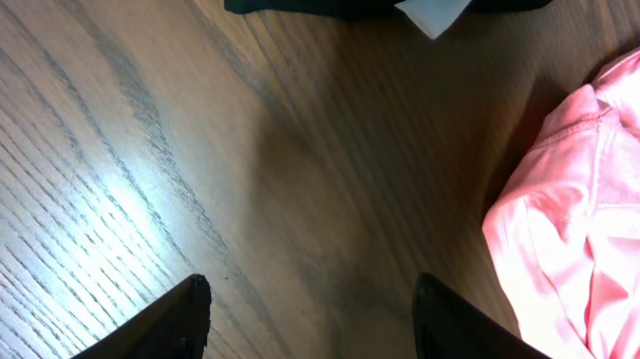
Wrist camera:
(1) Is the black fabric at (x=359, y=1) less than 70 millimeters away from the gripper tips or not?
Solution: No.
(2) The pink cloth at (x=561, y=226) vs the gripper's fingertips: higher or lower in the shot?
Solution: In the shot, the pink cloth at (x=561, y=226) appears higher than the gripper's fingertips.
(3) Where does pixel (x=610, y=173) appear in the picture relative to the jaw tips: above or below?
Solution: Pixel (x=610, y=173) appears above the jaw tips in the picture.
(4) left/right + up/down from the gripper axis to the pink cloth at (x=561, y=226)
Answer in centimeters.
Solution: Go 14.3 centimeters to the right and 3.9 centimeters down.
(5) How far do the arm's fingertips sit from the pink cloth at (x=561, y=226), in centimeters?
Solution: Estimated at 17.1 centimeters.
